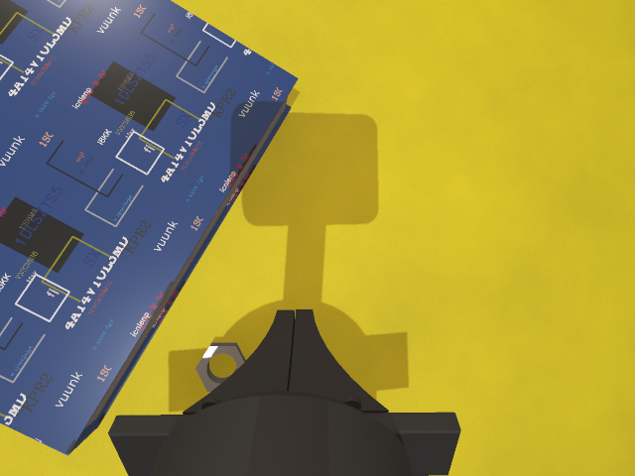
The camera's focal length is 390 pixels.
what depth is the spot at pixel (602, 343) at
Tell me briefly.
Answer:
Around 178 mm.
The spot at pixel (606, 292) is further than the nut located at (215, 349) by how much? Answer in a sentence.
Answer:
The spot at pixel (606, 292) is 40 mm farther back.
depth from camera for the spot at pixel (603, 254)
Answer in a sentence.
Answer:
That's 183 mm.
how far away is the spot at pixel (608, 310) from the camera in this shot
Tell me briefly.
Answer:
181 mm from the camera.
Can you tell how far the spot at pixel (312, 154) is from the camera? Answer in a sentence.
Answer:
It's roughly 165 mm from the lens.
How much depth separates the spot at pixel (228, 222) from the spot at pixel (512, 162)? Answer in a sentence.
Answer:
My estimate is 25 mm.
